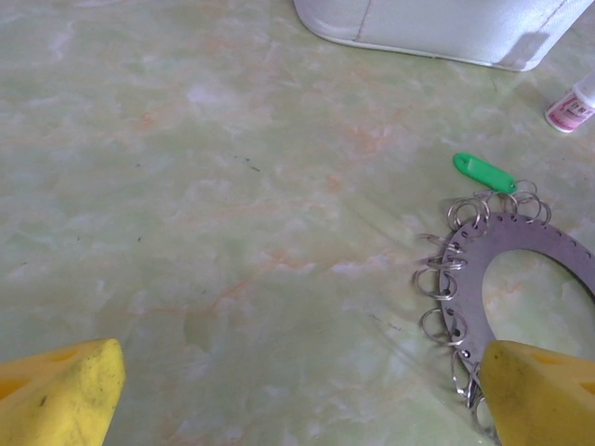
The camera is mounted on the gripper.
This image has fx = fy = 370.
Prompt: If a hook dragged the small white bottle at pixel (569, 111) horizontally until it reached the nearer side edge of the picture, would it move left or right?
Response: right

Prompt: To spot the small white bottle at pixel (569, 111) near the end of an edge-to-edge sweep of the photo, should the sweep begin at the right or left edge?
Response: left

Prompt: Where should a text box go to avoid covering the green key at pixel (498, 180), right or left?
Response: left

Prompt: Moving your eyes upward from the bottom of the picture, which do you hit first: the small white bottle at pixel (569, 111) or the green key at pixel (498, 180)?
Response: the green key

